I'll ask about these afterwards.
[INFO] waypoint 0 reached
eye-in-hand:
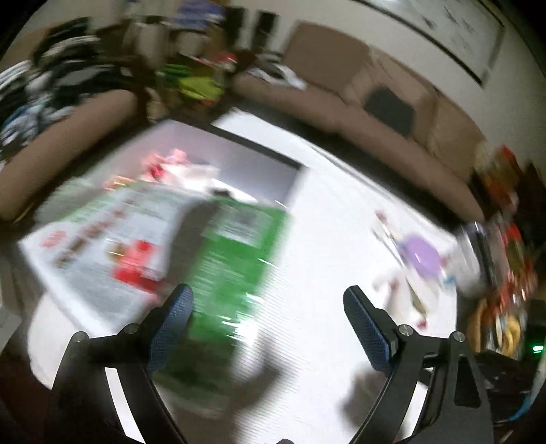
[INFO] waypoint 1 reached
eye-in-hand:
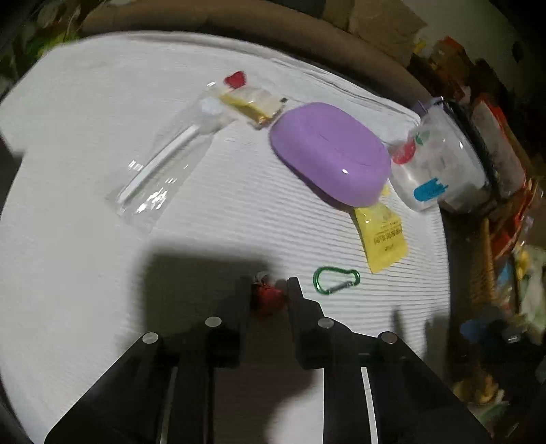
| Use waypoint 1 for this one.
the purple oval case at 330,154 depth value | 15.9 cm. |
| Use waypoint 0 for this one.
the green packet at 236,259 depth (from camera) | 17.2 cm. |
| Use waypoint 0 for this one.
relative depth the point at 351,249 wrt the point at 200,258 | 22.1 cm. |
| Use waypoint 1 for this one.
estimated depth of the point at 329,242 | 16.0 cm. |
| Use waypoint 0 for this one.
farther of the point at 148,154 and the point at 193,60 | The point at 193,60. |
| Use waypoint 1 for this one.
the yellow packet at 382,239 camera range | 16.6 cm. |
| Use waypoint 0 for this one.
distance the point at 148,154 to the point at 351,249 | 42.9 cm. |
